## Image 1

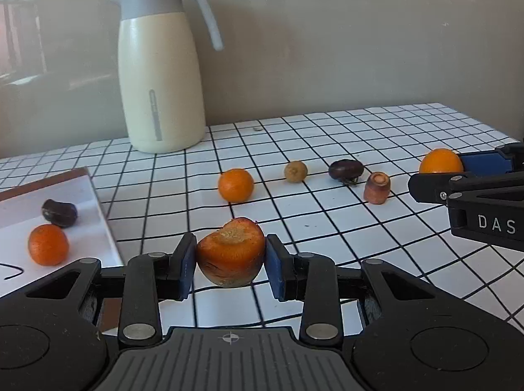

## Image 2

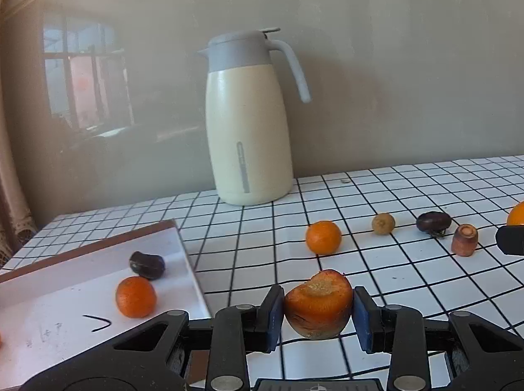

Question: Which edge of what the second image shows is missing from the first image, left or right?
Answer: Left.

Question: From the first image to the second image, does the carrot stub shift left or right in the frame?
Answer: Right.

